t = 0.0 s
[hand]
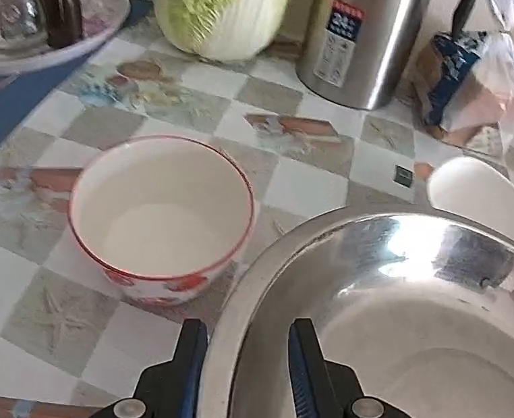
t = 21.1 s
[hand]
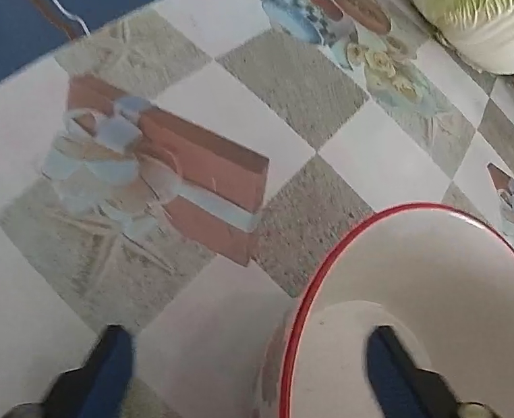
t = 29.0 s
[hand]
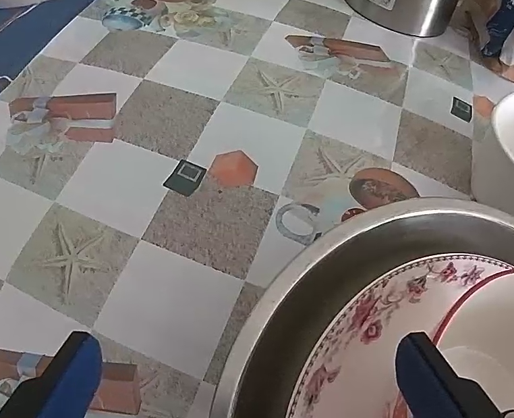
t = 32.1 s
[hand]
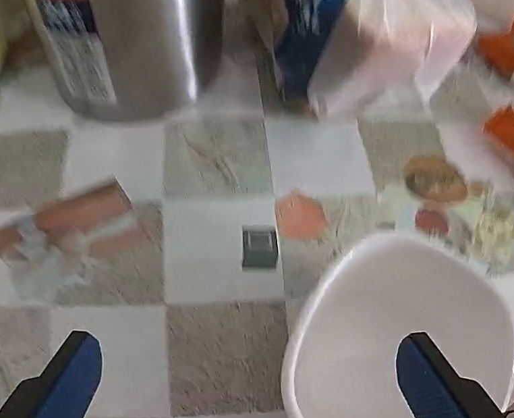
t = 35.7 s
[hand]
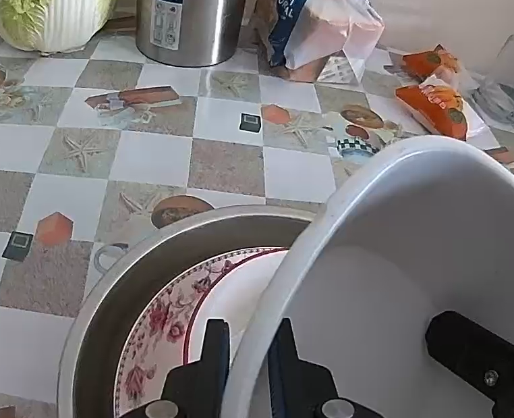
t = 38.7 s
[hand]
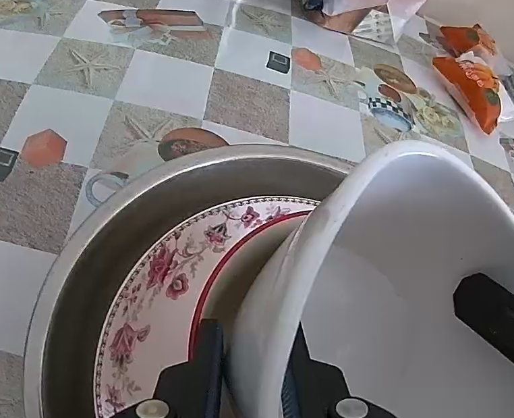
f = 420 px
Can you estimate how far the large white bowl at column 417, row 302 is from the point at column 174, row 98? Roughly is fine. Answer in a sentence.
From the point at column 174, row 98 to the large white bowl at column 417, row 302 it is 23 centimeters.
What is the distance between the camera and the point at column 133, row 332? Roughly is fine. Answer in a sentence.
From where the picture was taken, the point at column 133, row 332 is about 16 centimeters away.
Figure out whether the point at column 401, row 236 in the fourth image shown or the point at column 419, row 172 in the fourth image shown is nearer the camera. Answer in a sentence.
Of the point at column 419, row 172 in the fourth image shown and the point at column 401, row 236 in the fourth image shown, the lower depth value goes to the point at column 401, row 236 in the fourth image shown.
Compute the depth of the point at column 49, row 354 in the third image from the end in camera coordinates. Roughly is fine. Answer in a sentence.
The point at column 49, row 354 in the third image from the end appears at a camera distance of 20 centimeters.
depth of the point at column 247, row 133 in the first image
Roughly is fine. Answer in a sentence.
The distance from the camera to the point at column 247, row 133 in the first image is 39 centimeters.
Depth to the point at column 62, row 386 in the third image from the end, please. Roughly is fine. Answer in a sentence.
As far as I can tell, the point at column 62, row 386 in the third image from the end is 8 centimeters from the camera.
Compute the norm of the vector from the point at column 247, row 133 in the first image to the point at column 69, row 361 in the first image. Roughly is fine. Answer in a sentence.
The vector from the point at column 247, row 133 in the first image to the point at column 69, row 361 in the first image has a length of 26 centimeters.
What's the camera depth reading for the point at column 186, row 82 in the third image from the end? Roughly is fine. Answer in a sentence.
The distance from the camera to the point at column 186, row 82 in the third image from the end comes out to 26 centimeters.
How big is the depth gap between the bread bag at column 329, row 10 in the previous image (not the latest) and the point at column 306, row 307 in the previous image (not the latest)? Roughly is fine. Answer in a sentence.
Along the viewing axis, the bread bag at column 329, row 10 in the previous image (not the latest) lies beyond the point at column 306, row 307 in the previous image (not the latest) by 26 centimeters.
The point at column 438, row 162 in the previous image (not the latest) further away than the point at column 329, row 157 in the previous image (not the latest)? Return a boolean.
False
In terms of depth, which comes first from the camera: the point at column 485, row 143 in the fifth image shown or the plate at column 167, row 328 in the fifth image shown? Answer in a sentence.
From the camera's viewpoint, the closer of the point at column 485, row 143 in the fifth image shown and the plate at column 167, row 328 in the fifth image shown is the plate at column 167, row 328 in the fifth image shown.
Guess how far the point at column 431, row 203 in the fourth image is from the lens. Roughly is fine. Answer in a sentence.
From the lens, the point at column 431, row 203 in the fourth image is about 26 centimeters away.
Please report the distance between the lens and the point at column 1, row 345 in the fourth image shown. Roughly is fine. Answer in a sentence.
As far as I can tell, the point at column 1, row 345 in the fourth image shown is 20 centimeters from the camera.
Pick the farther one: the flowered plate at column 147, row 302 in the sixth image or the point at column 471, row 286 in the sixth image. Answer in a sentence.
Comparing the flowered plate at column 147, row 302 in the sixth image with the point at column 471, row 286 in the sixth image, the object at greater depth is the flowered plate at column 147, row 302 in the sixth image.
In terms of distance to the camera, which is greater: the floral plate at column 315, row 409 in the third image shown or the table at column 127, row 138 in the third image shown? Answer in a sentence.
Of the two, the floral plate at column 315, row 409 in the third image shown and the table at column 127, row 138 in the third image shown, the farther is the table.
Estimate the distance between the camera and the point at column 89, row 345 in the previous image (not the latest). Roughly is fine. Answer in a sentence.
The range from the camera to the point at column 89, row 345 in the previous image (not the latest) is 19 centimeters.
